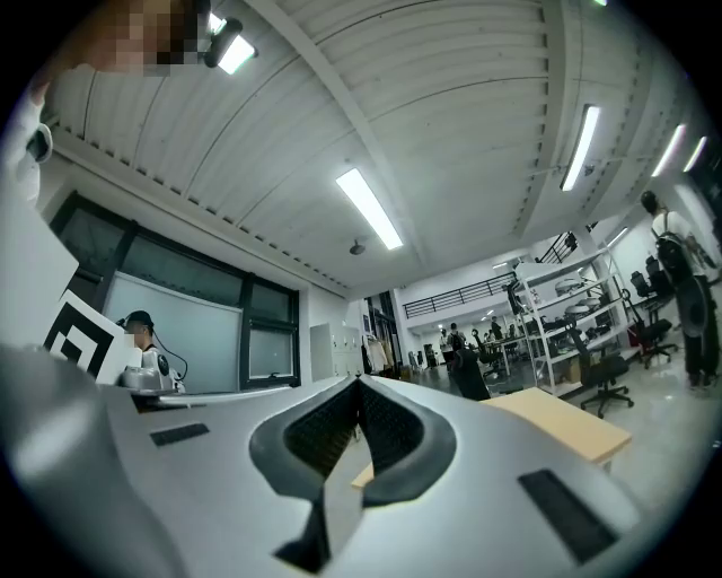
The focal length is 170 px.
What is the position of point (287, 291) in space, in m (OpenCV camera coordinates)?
(-1.281, -0.005, 2.829)

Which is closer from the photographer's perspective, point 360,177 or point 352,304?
point 360,177

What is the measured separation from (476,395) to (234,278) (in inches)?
124.56

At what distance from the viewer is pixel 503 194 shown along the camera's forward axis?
1.66 metres

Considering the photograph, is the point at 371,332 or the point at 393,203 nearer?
the point at 393,203

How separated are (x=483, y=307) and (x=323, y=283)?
182.59 inches

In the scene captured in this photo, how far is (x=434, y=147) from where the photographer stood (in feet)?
3.96

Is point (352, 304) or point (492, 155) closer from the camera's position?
point (492, 155)

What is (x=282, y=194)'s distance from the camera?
1.50 m

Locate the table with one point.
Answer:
(564, 420)

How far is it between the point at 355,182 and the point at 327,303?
91.52 inches

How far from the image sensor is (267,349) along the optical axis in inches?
85.39

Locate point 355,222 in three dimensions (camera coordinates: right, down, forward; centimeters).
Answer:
(-6.1, -85.8, 202.8)

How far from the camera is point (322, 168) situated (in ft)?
4.36

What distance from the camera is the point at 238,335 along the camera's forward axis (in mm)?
1891

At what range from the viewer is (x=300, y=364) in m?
2.42

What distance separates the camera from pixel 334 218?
1.91m

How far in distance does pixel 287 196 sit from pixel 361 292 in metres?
2.48
